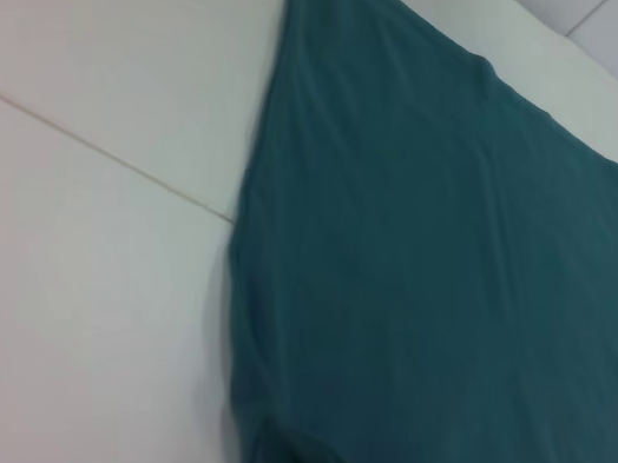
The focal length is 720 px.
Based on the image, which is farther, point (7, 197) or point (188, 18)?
point (188, 18)

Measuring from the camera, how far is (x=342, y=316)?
11.60 inches

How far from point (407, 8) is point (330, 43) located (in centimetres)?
13.6

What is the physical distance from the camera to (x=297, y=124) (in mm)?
364

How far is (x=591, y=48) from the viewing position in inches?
33.28

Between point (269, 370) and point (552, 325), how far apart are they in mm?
209

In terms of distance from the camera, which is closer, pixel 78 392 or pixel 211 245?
pixel 78 392

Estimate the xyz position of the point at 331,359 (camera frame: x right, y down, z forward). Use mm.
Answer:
(9, 49, 273)

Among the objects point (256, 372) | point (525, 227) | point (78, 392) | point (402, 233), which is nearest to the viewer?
point (78, 392)

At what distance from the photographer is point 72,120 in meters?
0.27

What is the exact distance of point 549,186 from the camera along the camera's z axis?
0.51 metres

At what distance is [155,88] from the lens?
12.39 inches

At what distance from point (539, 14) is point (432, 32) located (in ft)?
1.09

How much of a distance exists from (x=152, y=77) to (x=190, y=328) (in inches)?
5.04

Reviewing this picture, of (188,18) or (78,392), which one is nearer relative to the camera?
(78,392)

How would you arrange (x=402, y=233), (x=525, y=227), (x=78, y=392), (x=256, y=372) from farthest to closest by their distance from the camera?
(x=525, y=227), (x=402, y=233), (x=256, y=372), (x=78, y=392)

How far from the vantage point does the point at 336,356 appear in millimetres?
276

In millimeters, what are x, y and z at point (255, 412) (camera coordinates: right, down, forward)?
(-18, 60, 237)

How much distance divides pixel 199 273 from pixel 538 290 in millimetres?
226

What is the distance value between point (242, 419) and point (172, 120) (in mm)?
137

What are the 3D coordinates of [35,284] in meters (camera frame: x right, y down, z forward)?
(-0.083, 0.016, 0.220)

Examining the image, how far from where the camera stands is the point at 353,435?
25.3cm

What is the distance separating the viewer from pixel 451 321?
0.34m
